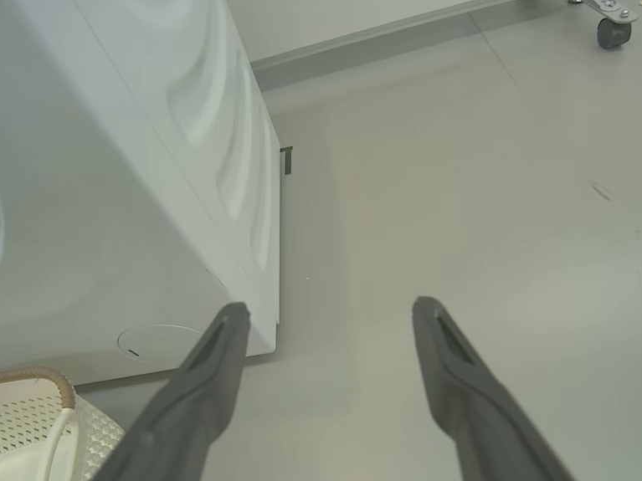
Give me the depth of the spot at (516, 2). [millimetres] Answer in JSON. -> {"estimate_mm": 916}
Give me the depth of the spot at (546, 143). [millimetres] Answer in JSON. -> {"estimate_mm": 632}
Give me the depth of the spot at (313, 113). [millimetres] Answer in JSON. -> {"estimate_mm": 842}
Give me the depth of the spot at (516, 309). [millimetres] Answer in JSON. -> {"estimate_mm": 473}
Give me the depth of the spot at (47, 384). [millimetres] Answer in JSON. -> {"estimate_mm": 418}
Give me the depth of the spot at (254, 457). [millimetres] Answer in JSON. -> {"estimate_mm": 441}
